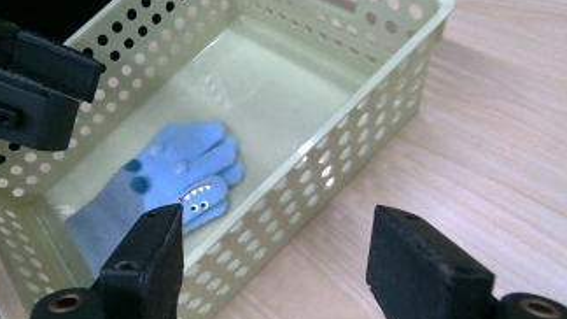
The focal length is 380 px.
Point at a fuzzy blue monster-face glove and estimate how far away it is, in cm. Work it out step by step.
Location: (186, 167)
Edge pixels: (72, 235), (237, 146)
Size in pixels = √((237 - 72)² + (235 - 146)²) = 187 px
Actual size ≈ 13.1 cm
Distance from the camera = focal length × actual size / size in pixels = 380 × 13.1 / 187 = 26.6 cm
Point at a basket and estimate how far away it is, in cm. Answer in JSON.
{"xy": [293, 65], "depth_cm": 30.9}
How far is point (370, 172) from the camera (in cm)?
25.0
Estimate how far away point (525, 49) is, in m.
0.253
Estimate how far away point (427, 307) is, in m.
0.073
